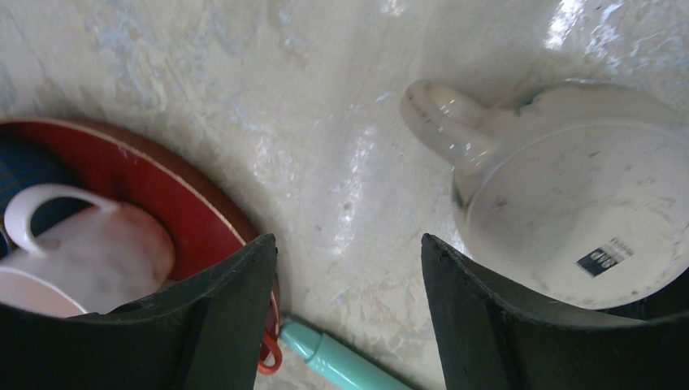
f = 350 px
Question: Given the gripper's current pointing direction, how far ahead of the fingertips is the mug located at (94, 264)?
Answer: Approximately 4.5 centimetres

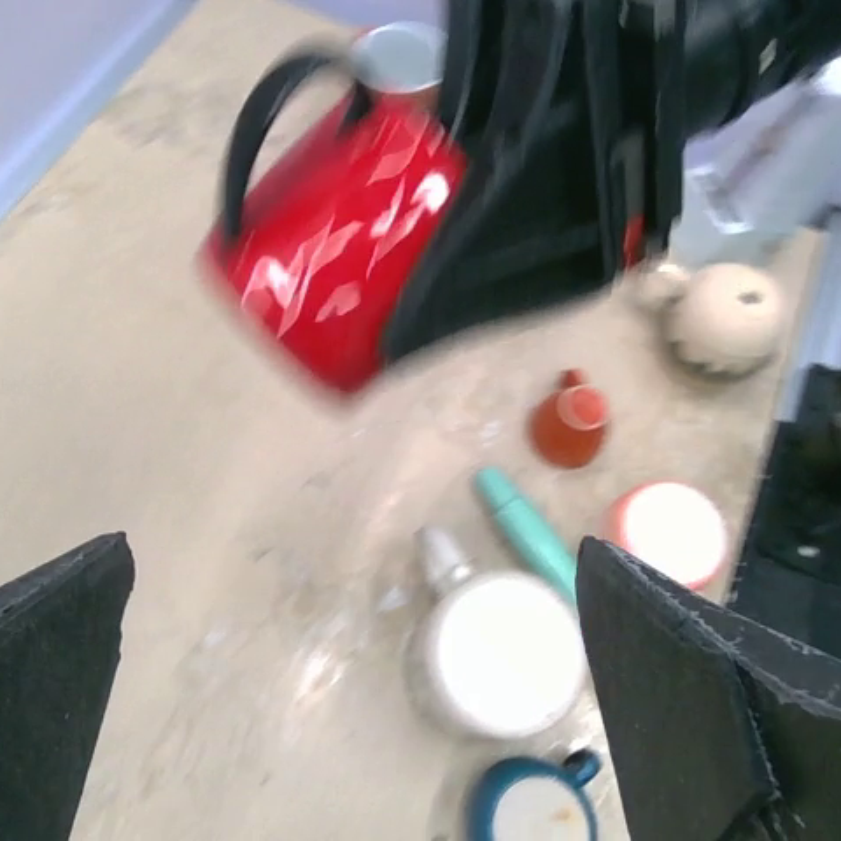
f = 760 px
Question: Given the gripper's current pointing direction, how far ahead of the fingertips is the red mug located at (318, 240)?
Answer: Approximately 12.6 centimetres

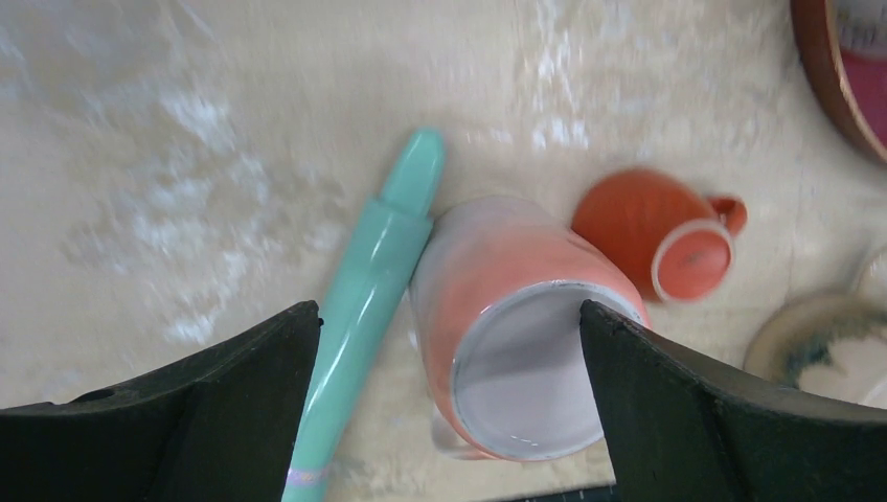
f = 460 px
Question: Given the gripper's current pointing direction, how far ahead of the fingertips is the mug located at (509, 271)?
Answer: Approximately 1.4 centimetres

